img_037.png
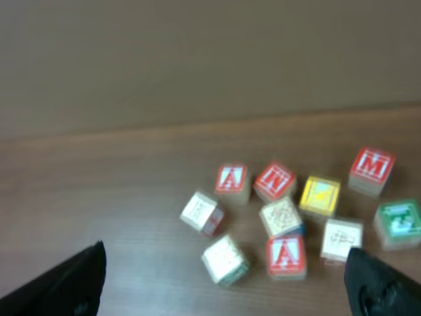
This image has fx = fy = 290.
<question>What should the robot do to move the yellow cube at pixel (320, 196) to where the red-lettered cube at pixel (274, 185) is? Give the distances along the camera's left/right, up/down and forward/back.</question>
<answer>0.040 m left; 0.008 m up; 0.020 m forward.</answer>
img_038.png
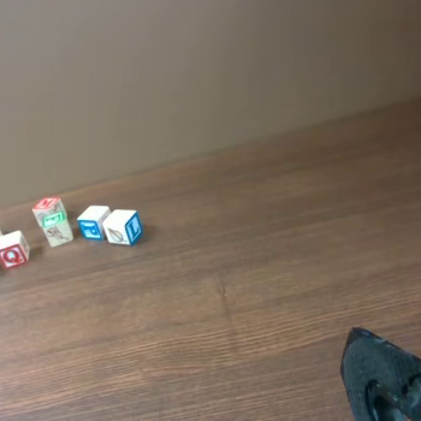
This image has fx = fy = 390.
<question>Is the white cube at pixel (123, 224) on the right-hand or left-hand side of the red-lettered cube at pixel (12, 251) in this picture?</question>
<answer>Right.</answer>
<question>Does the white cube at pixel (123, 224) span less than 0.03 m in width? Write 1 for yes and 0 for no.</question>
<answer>0</answer>
